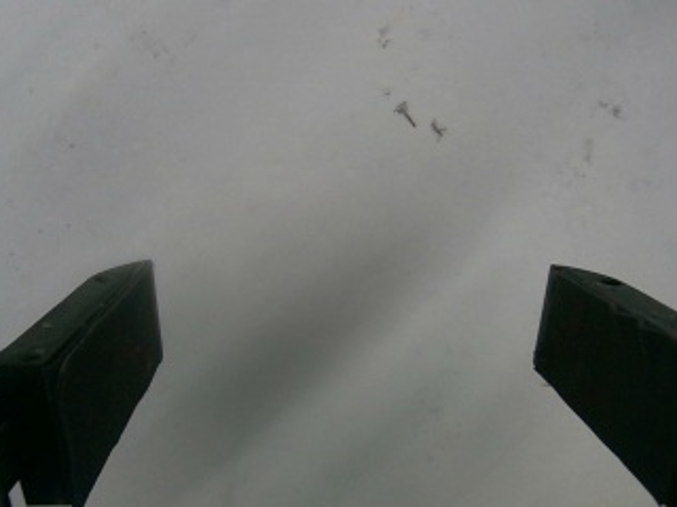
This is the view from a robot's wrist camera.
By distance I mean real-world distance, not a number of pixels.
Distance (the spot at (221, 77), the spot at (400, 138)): 0.06 meters.
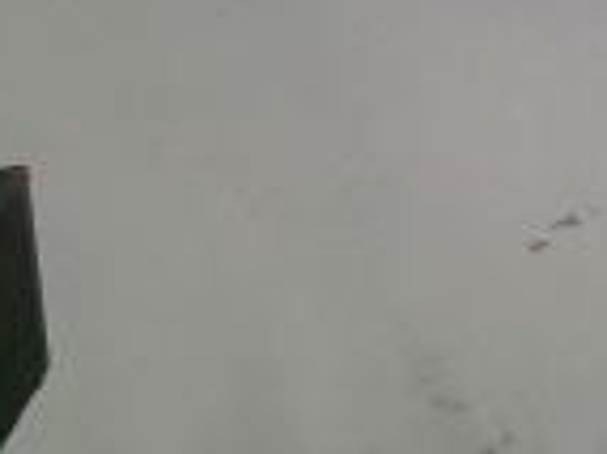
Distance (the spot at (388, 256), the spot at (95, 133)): 0.10 meters.
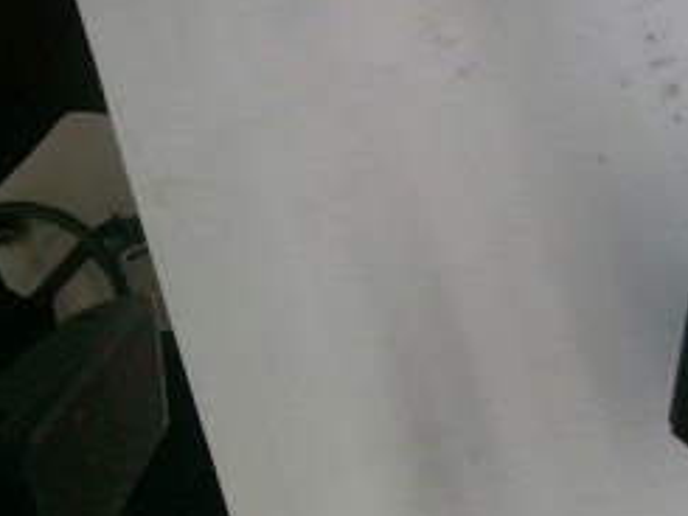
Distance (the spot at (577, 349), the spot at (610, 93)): 0.10 meters.
